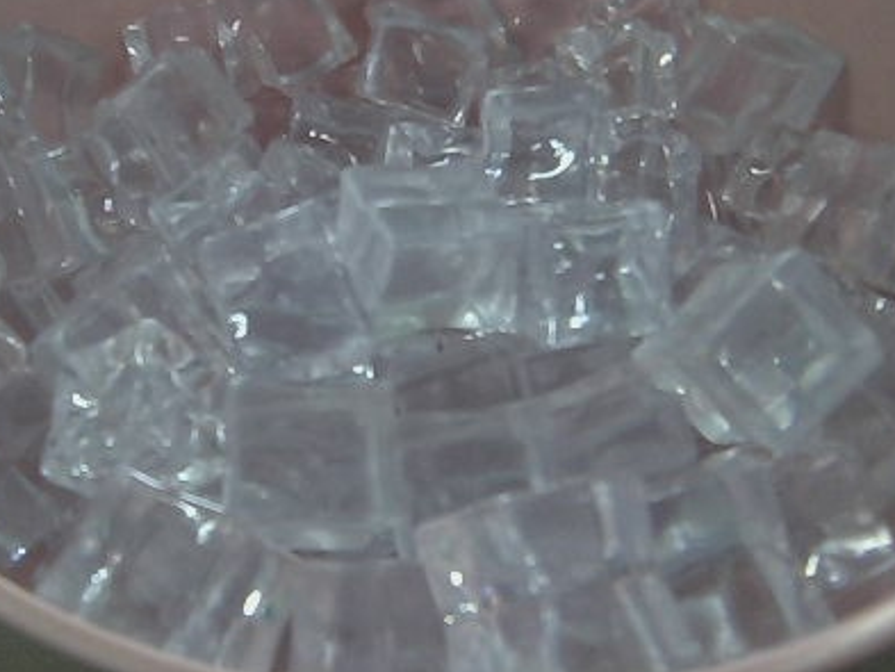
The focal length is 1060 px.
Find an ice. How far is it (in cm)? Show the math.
Pixel: (310, 449)
Edge pixels: (229, 463), (391, 467)
Size in the image = sqrt((391 - 229)^2 + (467 - 463)^2) = 162 px
Physical size ≈ 2.3 cm
Depth = focal length * physical size / size in the image = 1060 * 2.3 / 162 = 15.0 cm
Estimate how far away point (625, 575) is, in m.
0.128
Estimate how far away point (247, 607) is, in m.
0.133
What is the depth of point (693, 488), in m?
0.138
